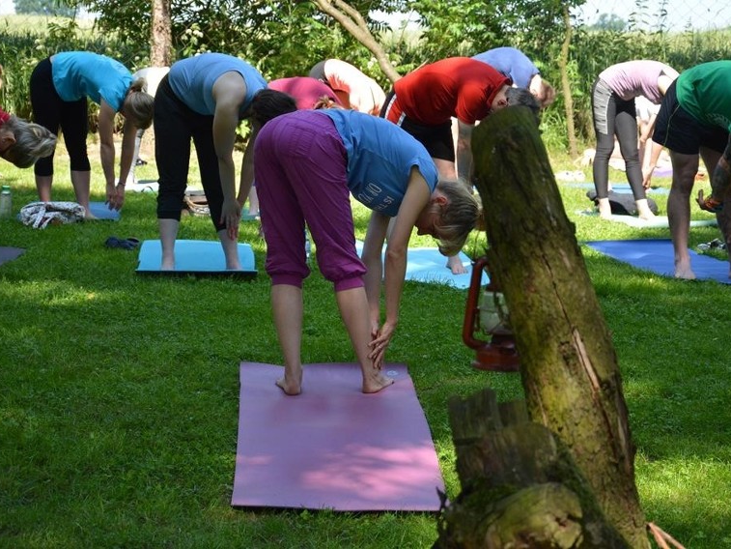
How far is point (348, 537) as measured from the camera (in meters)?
2.85

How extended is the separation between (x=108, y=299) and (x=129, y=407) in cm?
179

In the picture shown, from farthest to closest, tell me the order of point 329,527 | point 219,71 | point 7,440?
point 219,71 > point 7,440 > point 329,527

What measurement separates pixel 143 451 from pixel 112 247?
385cm

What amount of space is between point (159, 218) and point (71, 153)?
8.26 feet

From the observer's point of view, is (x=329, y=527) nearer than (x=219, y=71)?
Yes

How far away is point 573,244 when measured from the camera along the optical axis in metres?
2.20

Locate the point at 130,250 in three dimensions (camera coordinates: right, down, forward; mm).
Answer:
(-1584, -160, 6999)

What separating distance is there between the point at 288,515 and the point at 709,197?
413 centimetres

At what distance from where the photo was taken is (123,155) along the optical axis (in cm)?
702

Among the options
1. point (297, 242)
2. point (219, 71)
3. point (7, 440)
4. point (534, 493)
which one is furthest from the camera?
point (219, 71)

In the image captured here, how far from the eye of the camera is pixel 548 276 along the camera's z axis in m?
2.16

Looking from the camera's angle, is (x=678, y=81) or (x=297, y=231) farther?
(x=678, y=81)

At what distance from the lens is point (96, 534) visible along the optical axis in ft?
9.12

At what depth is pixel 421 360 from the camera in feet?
15.3

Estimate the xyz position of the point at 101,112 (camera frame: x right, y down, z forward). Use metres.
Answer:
(-1.88, -1.15, 7.40)

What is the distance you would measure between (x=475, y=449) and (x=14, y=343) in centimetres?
313

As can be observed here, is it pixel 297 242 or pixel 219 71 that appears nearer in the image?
pixel 297 242

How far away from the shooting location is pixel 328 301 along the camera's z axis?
226 inches

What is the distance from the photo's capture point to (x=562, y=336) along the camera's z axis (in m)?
2.16

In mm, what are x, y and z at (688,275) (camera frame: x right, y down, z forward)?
(2015, 9, 6504)

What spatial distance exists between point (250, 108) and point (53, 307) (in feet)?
4.72

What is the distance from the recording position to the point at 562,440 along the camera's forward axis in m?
2.16
